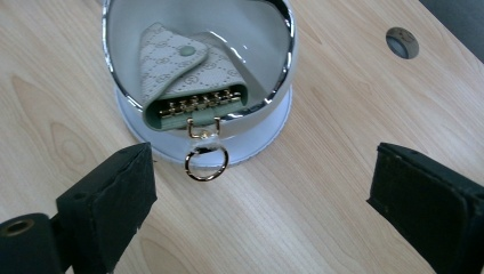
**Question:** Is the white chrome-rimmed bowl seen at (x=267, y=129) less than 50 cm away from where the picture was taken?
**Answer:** yes

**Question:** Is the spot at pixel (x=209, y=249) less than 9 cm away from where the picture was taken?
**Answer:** no

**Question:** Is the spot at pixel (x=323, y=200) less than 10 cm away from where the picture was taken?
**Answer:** no

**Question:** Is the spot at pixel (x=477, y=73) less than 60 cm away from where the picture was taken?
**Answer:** yes

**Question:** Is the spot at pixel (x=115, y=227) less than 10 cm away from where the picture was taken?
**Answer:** yes

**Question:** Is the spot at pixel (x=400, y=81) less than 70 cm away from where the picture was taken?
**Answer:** yes

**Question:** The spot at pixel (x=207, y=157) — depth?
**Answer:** 21.5 cm, roughly.

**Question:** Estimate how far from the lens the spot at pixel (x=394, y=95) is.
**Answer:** Depth: 29.3 cm.

